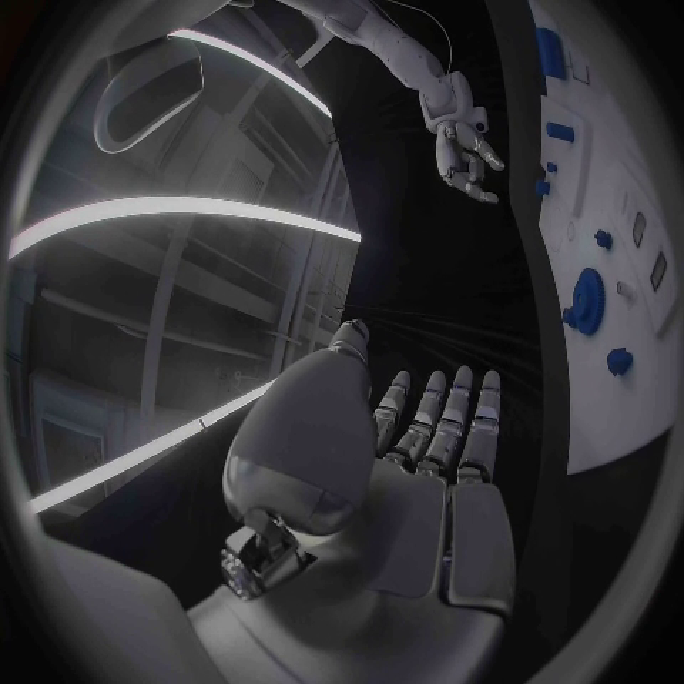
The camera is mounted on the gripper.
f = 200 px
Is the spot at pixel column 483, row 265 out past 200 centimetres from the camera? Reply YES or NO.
NO
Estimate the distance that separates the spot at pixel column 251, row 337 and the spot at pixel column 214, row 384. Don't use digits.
seventy centimetres
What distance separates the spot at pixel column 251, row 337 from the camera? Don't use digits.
two hundred forty-six centimetres
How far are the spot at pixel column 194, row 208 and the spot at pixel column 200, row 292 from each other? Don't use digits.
eighty-eight centimetres
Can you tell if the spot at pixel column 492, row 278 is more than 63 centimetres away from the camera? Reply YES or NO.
YES
